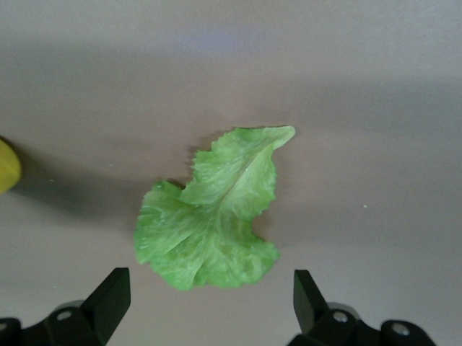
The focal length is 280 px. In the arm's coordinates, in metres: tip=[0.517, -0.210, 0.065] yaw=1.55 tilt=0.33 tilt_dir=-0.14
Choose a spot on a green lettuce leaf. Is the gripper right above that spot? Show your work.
Green lettuce leaf: pixel (196, 239)
Going straight down, the gripper lands at: (219, 227)
Offset right in the image ≈ -0.020 m
Offset up in the image ≈ -0.019 m
Image right, in the arm's axes = (cos(yaw), sin(yaw)) = (cos(1.55), sin(1.55)) = (0.021, 1.000)
Image up, in the arm's axes = (-sin(yaw), cos(yaw)) = (-1.000, 0.021)
Move = offset right × image right + offset up × image up = -0.020 × (0.021, 1.000) + (-0.019) × (-1.000, 0.021) = (0.019, -0.020) m
Target = tip + move = (0.517, -0.210) + (0.019, -0.020) = (0.536, -0.230) m
Distance to move = √(0.019² + (-0.020)²) = 0.028 m
Lined up (within 0.02 m)? 0.028 ≥ 0.02, so no
